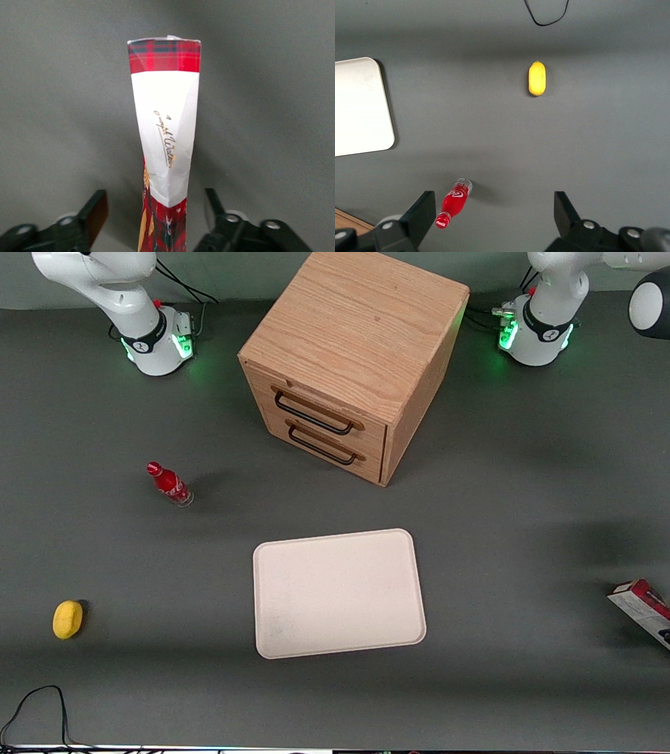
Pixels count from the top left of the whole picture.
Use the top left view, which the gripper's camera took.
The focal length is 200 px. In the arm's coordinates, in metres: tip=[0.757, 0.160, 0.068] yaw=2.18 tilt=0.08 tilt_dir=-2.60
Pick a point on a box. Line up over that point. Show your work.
Box: pixel (165, 121)
Spot straight below the gripper: (153, 193)
Gap right in the picture ≈ 0.009 m
Gap up in the picture ≈ 0.061 m
Picture right, in the arm's axes = (cos(yaw), sin(yaw)) = (cos(2.18), sin(2.18)) = (-0.572, 0.820)
Picture up, in the arm's axes = (-sin(yaw), cos(yaw)) = (-0.820, -0.572)
Move = gap right × picture right + gap up × picture up = 0.009 × (-0.572, 0.820) + 0.061 × (-0.820, -0.572) = (-0.055, -0.028) m
New position = tip + move = (0.757, 0.160) + (-0.055, -0.028) = (0.702, 0.132) m
Distance to move = √((-0.055)² + (-0.028)²) = 0.062 m
Lined up before the move (within 0.02 m)? 0.062 ≥ 0.02, so no
